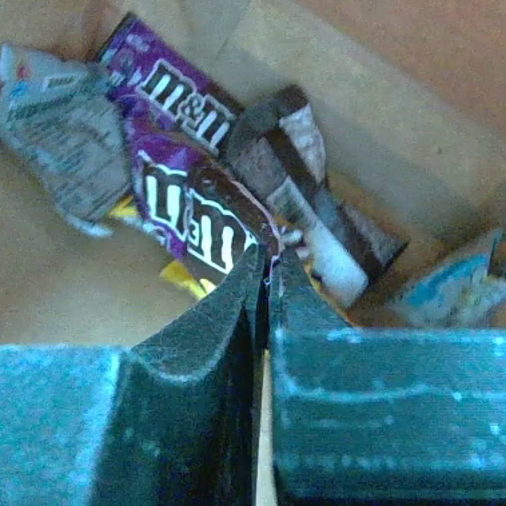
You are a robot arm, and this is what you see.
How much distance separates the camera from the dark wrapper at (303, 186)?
28.8 centimetres
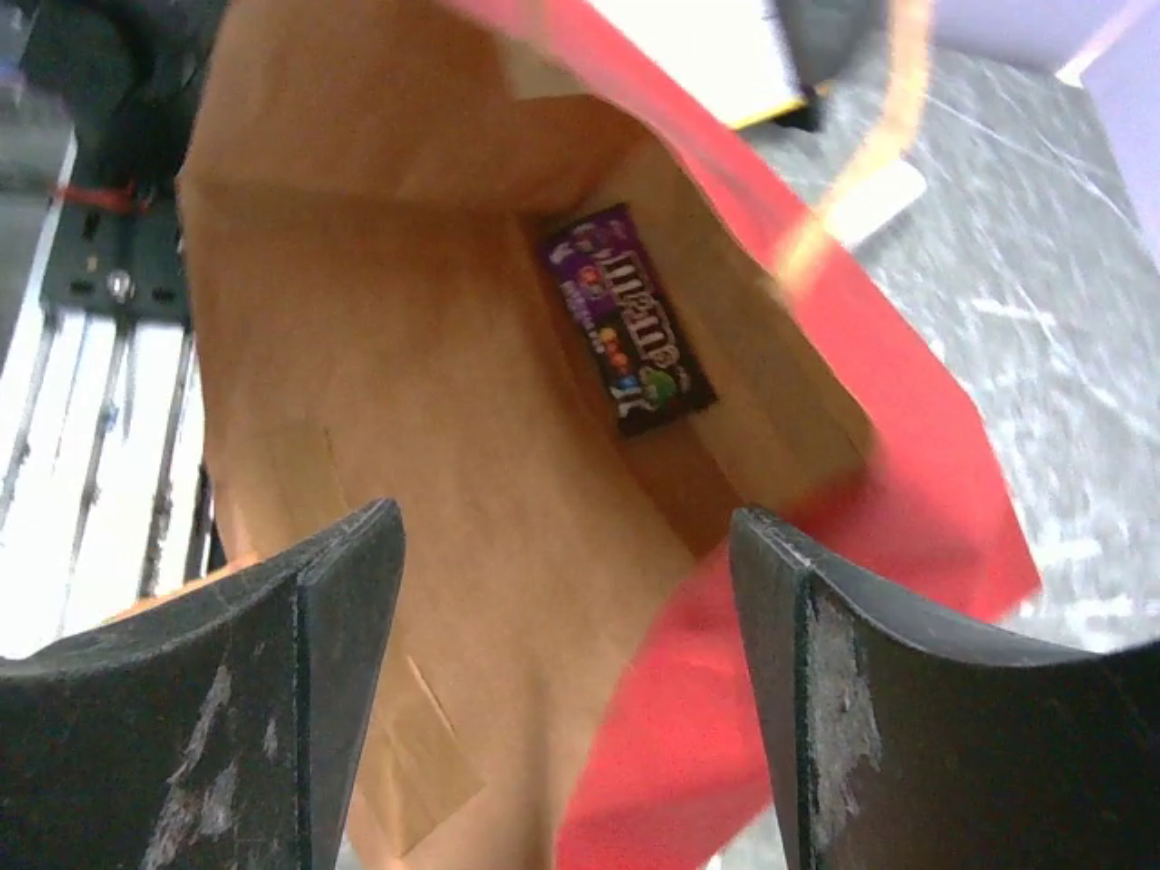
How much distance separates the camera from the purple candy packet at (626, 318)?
41.4 centimetres
